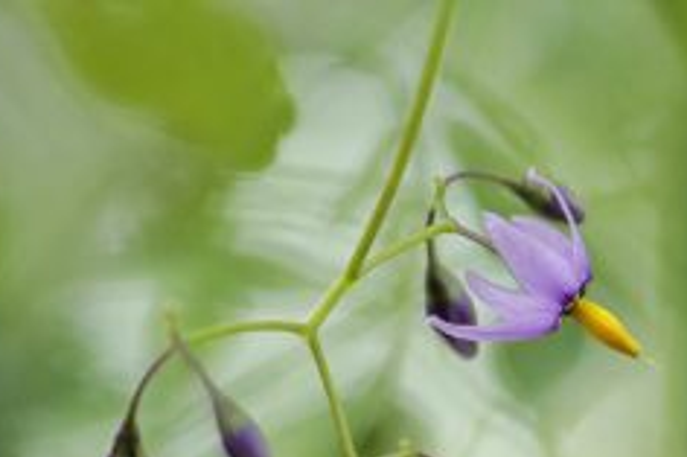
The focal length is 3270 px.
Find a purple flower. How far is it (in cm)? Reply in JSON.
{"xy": [537, 286], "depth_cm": 24.3}
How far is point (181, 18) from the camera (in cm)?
30.3
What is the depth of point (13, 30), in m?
0.312
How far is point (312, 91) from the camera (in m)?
0.321
